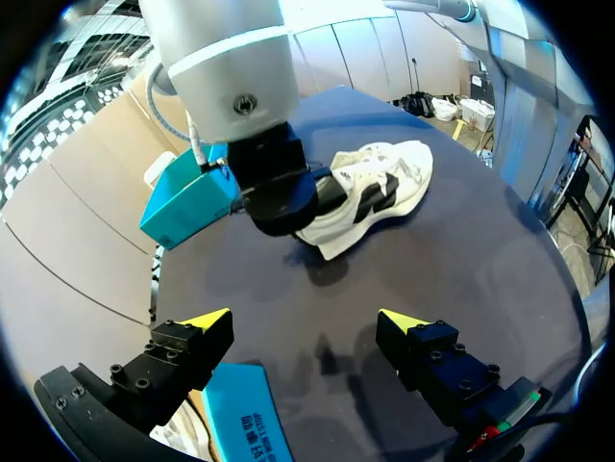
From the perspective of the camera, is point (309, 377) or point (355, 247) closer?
point (309, 377)

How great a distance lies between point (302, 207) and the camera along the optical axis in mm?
165

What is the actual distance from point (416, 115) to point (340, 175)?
7.890 ft

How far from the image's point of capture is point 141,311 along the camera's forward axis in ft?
4.299

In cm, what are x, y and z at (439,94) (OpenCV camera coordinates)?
(181.9, -191.4, 180.4)

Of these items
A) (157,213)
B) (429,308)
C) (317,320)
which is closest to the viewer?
(429,308)

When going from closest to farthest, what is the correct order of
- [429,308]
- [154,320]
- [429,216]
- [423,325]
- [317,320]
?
[423,325] < [429,308] < [317,320] < [429,216] < [154,320]

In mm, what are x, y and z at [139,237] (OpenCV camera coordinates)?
(-1845, 16, 1705)

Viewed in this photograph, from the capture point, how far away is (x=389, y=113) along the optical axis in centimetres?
58.2

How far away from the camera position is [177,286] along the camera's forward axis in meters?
0.461

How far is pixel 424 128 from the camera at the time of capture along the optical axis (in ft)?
1.573

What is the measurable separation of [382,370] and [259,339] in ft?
0.687

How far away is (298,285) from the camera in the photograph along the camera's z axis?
0.352 metres

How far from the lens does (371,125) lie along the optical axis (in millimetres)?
565

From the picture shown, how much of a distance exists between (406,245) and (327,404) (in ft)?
0.948

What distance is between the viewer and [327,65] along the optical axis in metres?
1.603

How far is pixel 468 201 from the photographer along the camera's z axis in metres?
0.314

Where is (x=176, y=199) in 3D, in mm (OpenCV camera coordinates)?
(-337, -94, 447)

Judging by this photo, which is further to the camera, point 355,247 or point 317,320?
point 355,247

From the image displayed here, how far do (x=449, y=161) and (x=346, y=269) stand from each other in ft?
1.230

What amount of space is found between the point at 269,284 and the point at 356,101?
0.799 meters

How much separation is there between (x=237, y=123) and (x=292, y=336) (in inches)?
11.93

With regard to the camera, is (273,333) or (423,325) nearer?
(423,325)
